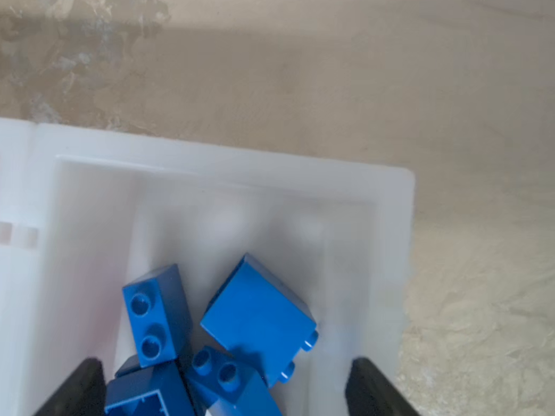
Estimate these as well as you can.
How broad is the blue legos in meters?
About 0.040 m.
